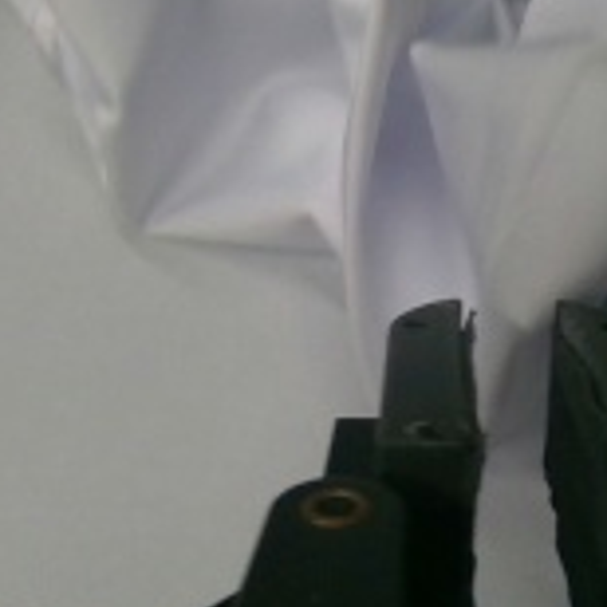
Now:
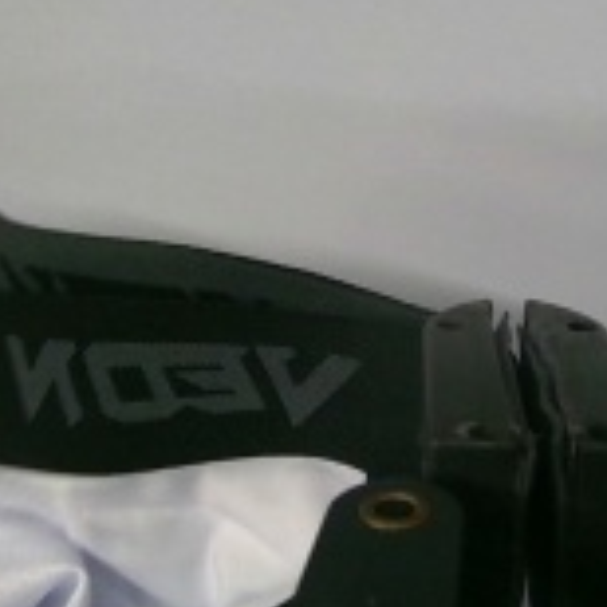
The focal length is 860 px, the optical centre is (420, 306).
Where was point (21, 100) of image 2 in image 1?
out of view
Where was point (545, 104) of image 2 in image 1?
out of view
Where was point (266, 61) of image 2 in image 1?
out of view
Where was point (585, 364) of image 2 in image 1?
on the gripper
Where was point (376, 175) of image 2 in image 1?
out of view
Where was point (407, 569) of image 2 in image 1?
on the gripper
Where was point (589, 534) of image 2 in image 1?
on the gripper
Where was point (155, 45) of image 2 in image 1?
out of view
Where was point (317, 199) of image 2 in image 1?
out of view
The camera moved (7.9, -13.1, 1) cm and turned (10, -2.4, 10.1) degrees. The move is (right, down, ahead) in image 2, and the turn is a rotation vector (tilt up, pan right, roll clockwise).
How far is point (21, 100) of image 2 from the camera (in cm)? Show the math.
Same point in image 1: out of view, so can't triangulate
Depth by eye ≈ 31.0 cm
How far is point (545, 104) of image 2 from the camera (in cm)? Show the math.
Same point in image 1: out of view, so can't triangulate
Depth by eye ≈ 21.5 cm
